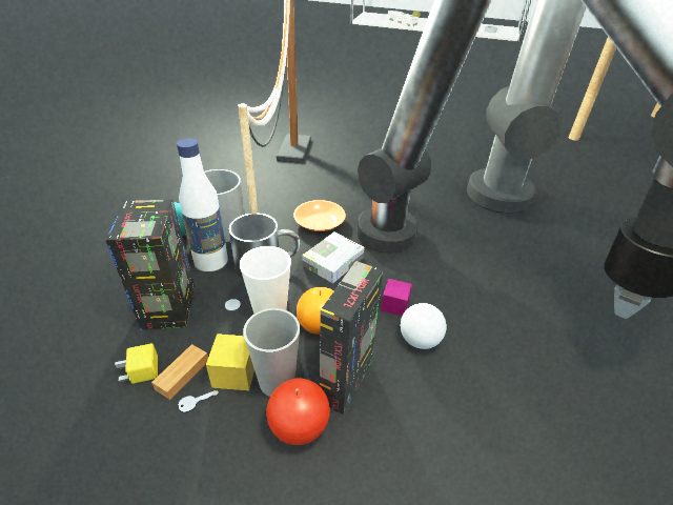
### What distance separates the cup at (x=266, y=267) from the camera in centimeters? Answer in JSON.
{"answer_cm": 68.8}

### Is the distance from the camera to pixel (x=323, y=24) greater than the distance to the cube at (x=230, y=363)? Answer in JSON.
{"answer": true}

### Estimate the camera's range to the box at (x=153, y=263). Give it in centimeters. Answer in JSON.
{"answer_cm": 59.0}

